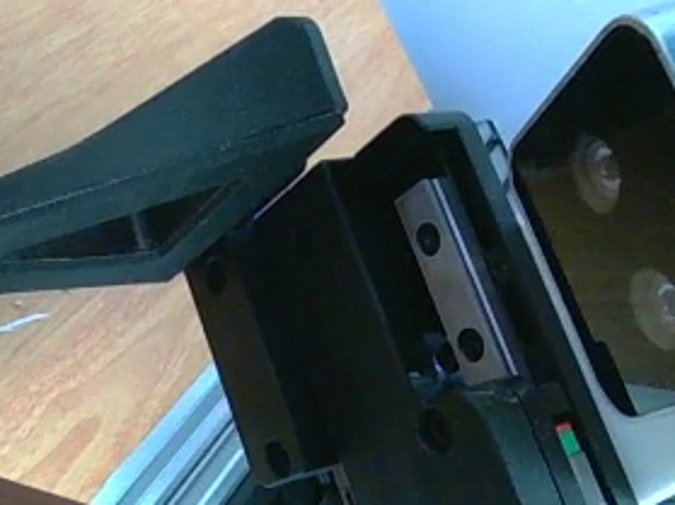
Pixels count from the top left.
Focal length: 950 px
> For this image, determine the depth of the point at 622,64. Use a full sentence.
Seen from the camera, the point at 622,64 lies at a depth of 4.4in.
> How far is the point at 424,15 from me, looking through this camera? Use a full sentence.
Along the camera's viewing axis, the point at 424,15 is 25.5in out.
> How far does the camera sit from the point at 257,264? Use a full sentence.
The camera's distance to the point at 257,264 comes out to 7.6in.
